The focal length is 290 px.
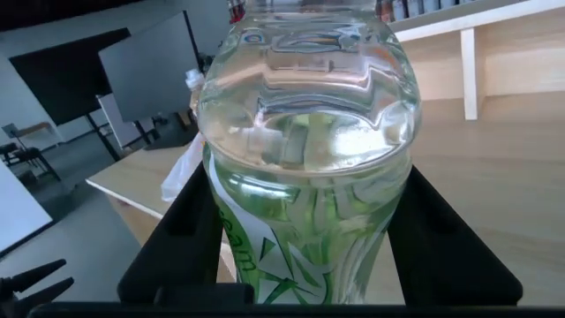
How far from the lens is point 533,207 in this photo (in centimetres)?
32.1

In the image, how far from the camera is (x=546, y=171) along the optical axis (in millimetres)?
357

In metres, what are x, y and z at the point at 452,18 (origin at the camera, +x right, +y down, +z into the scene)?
(0.277, -0.229, 0.464)

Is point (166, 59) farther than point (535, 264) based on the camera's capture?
Yes

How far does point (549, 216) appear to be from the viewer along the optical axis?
1.000 ft

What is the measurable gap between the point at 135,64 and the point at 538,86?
1.140 meters

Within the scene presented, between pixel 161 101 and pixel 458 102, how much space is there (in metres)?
0.940

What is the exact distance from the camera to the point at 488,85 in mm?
552

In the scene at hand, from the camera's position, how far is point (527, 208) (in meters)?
0.322

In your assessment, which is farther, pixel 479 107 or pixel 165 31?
pixel 165 31

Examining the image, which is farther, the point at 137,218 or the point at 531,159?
the point at 137,218

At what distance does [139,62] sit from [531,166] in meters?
1.113

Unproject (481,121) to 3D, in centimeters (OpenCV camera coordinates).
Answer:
(35.2, -6.7, 50.4)

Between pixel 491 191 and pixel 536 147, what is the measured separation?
0.115m

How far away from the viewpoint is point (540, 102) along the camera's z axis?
0.488 m

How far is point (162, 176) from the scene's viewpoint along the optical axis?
2.712ft

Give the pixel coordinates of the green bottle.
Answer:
[308,168]

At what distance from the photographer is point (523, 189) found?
1.139ft
